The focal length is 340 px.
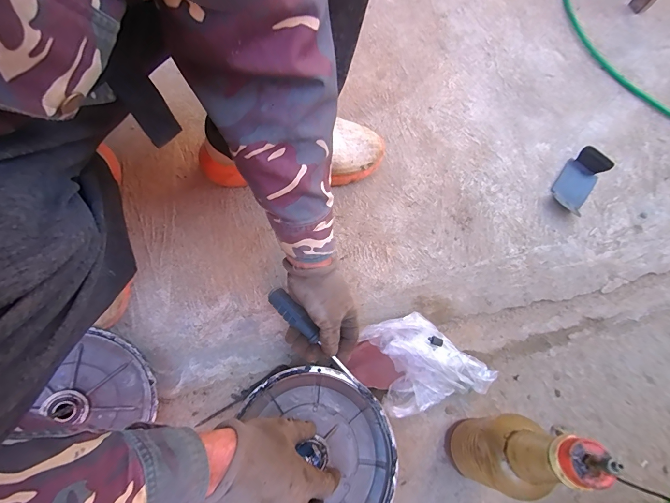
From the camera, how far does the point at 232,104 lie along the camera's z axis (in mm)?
301

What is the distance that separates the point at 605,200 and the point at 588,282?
14.7 centimetres

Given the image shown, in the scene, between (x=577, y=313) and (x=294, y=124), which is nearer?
(x=294, y=124)

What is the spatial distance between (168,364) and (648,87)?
0.97m

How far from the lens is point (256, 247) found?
524 millimetres

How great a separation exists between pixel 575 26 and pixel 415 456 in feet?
2.73

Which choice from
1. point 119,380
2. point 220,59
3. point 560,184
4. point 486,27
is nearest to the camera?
point 220,59

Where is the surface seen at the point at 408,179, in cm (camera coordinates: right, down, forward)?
(12.4, -12.2, 56.8)

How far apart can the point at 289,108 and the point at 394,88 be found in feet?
1.23

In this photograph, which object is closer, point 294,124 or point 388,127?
point 294,124

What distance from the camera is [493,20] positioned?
66.2 cm

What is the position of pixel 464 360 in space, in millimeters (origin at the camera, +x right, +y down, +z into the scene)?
(184, 155, 478)

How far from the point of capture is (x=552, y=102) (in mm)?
620

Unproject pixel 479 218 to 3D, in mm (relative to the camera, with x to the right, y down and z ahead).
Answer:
(242, -55, 564)

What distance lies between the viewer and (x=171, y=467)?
0.29 metres

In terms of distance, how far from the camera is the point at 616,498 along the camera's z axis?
462mm

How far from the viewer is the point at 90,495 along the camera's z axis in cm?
24.3

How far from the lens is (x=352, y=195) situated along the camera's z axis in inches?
21.76

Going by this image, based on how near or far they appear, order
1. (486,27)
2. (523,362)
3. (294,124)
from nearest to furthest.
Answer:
(294,124) → (523,362) → (486,27)

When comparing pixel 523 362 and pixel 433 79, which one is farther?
pixel 433 79

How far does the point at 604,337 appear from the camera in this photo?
54.7cm

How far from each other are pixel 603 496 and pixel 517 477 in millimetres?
277

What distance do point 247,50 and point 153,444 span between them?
0.34m
